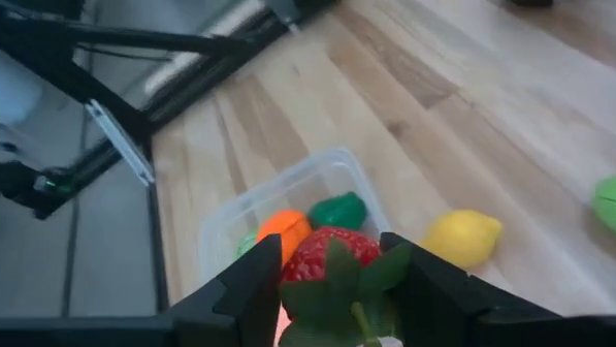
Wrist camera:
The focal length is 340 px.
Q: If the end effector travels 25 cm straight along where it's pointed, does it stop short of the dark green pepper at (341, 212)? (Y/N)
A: N
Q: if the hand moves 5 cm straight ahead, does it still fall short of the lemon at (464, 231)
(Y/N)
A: Y
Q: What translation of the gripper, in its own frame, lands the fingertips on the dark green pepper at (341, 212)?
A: 2.5 cm to the right, 6.5 cm down and 16.8 cm forward
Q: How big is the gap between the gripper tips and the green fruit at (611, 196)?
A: 21.8 cm
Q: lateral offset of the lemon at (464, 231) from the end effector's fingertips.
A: 11.0 cm to the right
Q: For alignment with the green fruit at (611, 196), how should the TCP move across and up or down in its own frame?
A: 19.1 cm to the right and 2.4 cm down
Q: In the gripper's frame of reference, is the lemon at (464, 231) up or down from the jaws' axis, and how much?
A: 5.9 cm down
